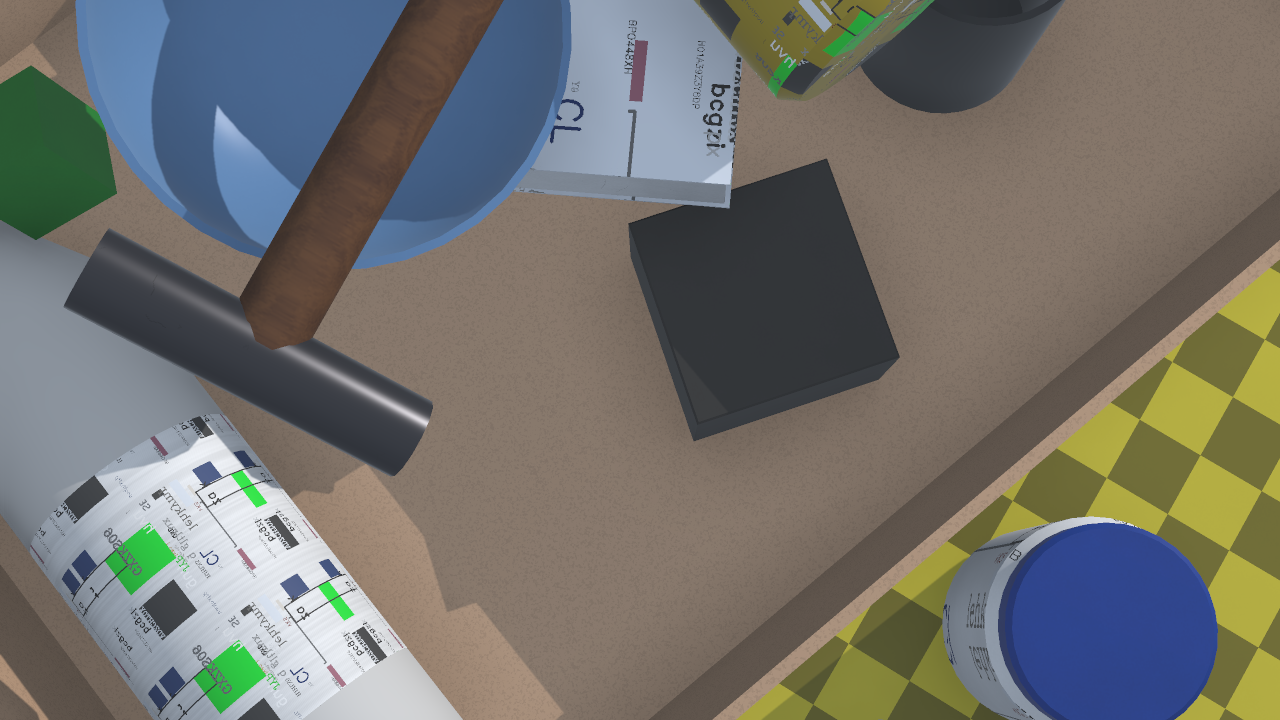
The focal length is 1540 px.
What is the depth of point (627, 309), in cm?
64.7
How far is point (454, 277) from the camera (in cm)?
65.0
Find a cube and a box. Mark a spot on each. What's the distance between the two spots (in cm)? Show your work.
Cube: pixel (49, 155), depth ≈ 55.8 cm
Box: pixel (761, 300), depth ≈ 58.7 cm
Gap in the image plane ≈ 26.6 cm
Depth gap = 58.7 − 55.8 = 2.9 cm
Straight-line distance = √(gap in the image plane² + depth gap²) = √(26.6² + 2.9²) = 26.8 cm
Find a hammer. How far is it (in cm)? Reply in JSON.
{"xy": [305, 261], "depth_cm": 46.0}
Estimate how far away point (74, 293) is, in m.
0.444
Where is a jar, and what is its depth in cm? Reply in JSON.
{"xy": [1081, 624], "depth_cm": 52.2}
